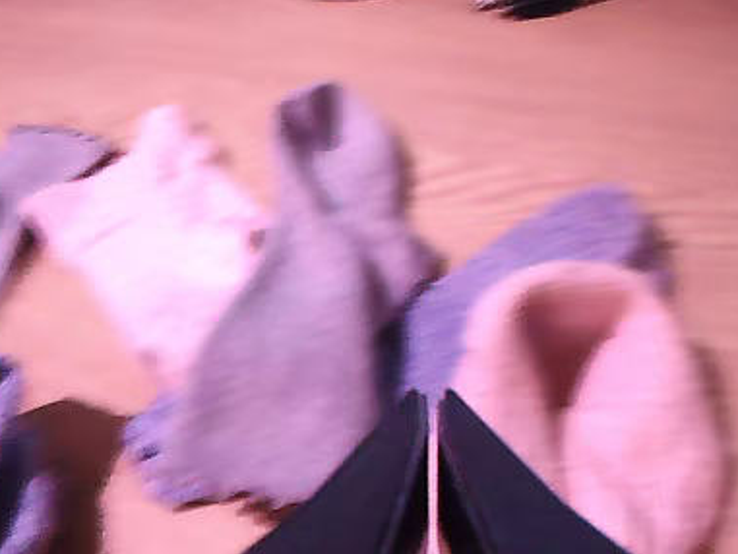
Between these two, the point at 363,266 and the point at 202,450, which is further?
the point at 363,266

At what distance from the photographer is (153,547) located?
1.122ft

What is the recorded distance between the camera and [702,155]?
389mm

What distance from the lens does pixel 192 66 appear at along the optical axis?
54.3cm

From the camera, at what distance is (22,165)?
0.51 meters

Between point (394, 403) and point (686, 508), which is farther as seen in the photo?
point (394, 403)

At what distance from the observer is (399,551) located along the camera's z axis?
9.5cm

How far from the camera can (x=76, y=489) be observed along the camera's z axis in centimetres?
36.8

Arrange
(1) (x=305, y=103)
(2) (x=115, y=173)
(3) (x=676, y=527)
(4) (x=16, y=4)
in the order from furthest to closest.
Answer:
1. (4) (x=16, y=4)
2. (2) (x=115, y=173)
3. (1) (x=305, y=103)
4. (3) (x=676, y=527)

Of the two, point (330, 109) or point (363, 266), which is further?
point (330, 109)

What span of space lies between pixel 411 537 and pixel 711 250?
287 millimetres

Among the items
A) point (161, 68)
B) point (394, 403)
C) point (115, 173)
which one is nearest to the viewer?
point (394, 403)

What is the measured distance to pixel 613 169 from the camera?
15.69 inches

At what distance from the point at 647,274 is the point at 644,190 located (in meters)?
0.06

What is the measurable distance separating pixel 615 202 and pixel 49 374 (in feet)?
0.86

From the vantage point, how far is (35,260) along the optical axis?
465 mm

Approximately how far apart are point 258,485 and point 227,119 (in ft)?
0.85

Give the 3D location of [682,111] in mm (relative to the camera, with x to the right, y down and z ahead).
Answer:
(150, -79, 410)

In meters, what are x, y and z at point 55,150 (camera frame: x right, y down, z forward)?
(-0.180, -0.073, 0.513)

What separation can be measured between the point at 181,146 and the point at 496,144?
179 millimetres

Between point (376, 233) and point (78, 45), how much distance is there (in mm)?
323

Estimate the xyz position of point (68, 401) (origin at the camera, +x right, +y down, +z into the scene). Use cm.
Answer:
(-13.2, 5.5, 39.9)

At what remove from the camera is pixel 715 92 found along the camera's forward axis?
1.351 ft
